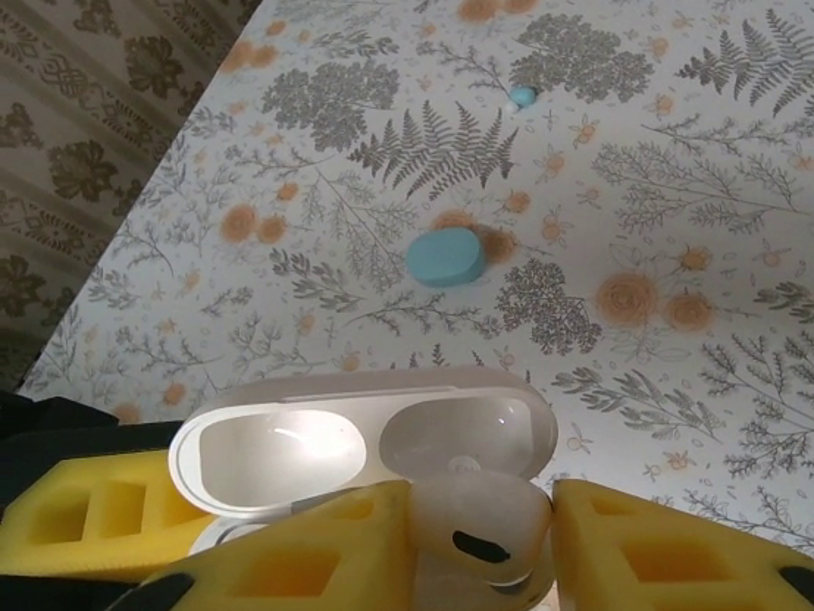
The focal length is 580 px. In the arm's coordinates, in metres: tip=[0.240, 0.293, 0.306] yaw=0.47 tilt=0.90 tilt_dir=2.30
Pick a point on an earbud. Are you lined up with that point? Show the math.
Earbud: pixel (481, 520)
Going straight down, the gripper lands at: (481, 507)
Gap right in the picture ≈ 0.004 m
Gap up in the picture ≈ -0.002 m
Picture right, in the arm's axes = (cos(yaw), sin(yaw)) = (cos(0.47), sin(0.47)) = (0.892, 0.453)
Picture up, in the arm's axes = (-sin(yaw), cos(yaw)) = (-0.453, 0.892)
Move = gap right × picture right + gap up × picture up = 0.004 × (0.892, 0.453) + (-0.002) × (-0.453, 0.892) = (0.004, 0.000) m
Target = tip + move = (0.240, 0.293) + (0.004, 0.000) = (0.244, 0.293) m
Distance to move = √(0.004² + 0.000²) = 0.004 m
Lined up (within 0.02 m)? 0.004 < 0.02, so yes
